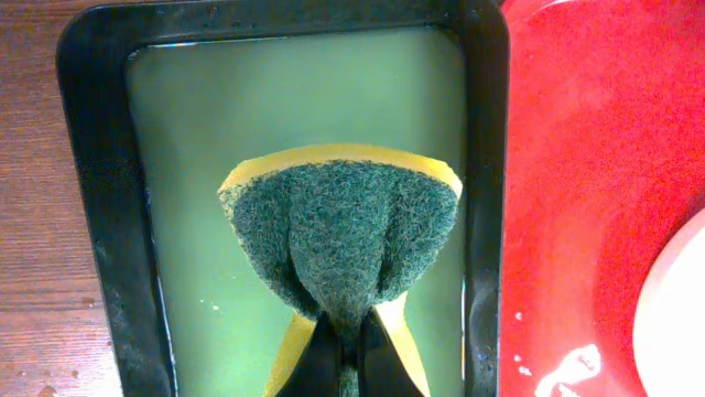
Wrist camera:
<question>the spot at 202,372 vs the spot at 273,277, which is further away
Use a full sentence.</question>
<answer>Between the spot at 202,372 and the spot at 273,277, the more distant from the lens is the spot at 202,372.</answer>
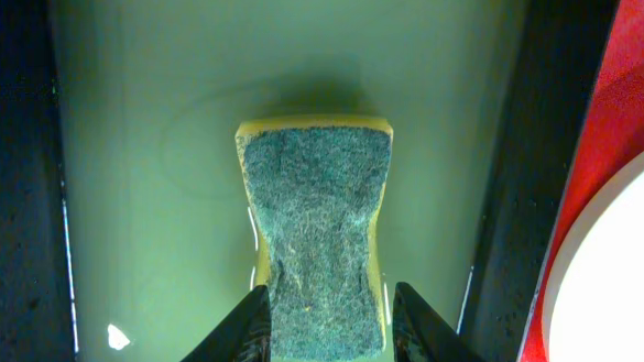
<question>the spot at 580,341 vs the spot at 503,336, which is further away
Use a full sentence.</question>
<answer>Between the spot at 580,341 and the spot at 503,336, the more distant from the lens is the spot at 580,341.</answer>
